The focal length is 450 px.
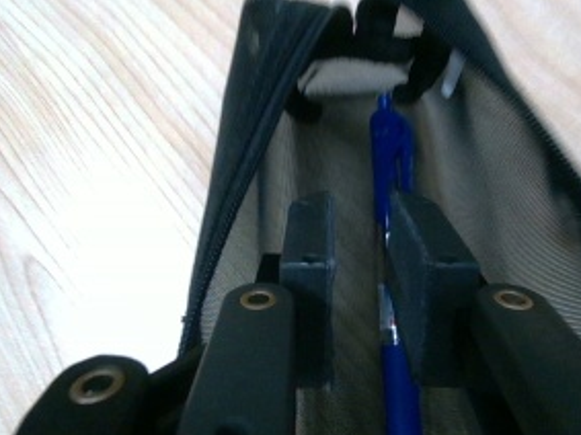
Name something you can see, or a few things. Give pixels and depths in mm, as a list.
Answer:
- open black pencil case (506,161): 166 mm
- blue pen (393,171): 167 mm

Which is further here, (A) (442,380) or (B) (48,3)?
(B) (48,3)

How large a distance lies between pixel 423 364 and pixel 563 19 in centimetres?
17.5

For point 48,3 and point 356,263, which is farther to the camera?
point 48,3

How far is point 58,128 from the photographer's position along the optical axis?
199 millimetres

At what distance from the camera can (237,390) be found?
5.3 cm

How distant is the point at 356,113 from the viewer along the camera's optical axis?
0.180 metres

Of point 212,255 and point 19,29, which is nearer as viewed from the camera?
point 212,255

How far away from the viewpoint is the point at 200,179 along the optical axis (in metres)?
0.183

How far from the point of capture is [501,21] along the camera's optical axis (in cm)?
18.2

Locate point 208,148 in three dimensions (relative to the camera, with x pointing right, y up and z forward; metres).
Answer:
(-0.033, 0.028, 0.185)

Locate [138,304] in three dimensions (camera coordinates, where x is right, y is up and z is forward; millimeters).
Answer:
(-57, -33, 172)

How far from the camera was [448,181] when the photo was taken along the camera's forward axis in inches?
6.57

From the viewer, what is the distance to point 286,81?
10.9 cm

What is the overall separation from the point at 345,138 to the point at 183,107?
71mm

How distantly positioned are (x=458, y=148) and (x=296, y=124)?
2.56 inches

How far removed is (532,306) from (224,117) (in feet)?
0.274

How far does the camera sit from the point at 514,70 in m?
0.176
